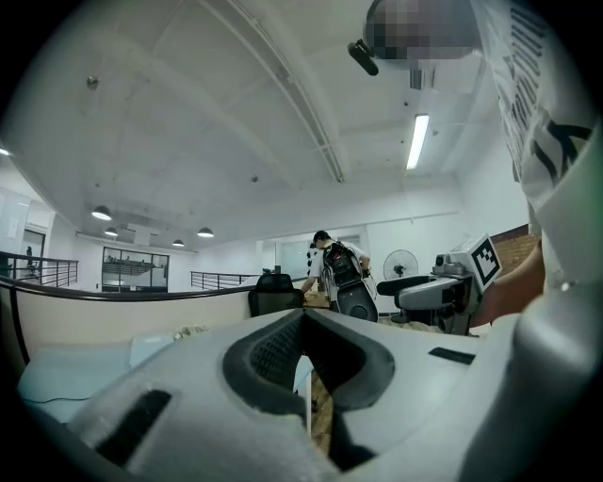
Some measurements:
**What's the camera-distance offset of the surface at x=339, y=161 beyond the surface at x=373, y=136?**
0.68 m

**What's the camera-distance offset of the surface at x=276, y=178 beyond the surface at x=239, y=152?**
1.02 m

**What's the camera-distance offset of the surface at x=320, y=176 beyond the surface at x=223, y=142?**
1.35 m

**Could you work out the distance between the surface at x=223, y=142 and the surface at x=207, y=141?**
0.34 m

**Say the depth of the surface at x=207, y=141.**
2.23 m

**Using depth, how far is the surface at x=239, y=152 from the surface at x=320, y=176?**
2.14 m

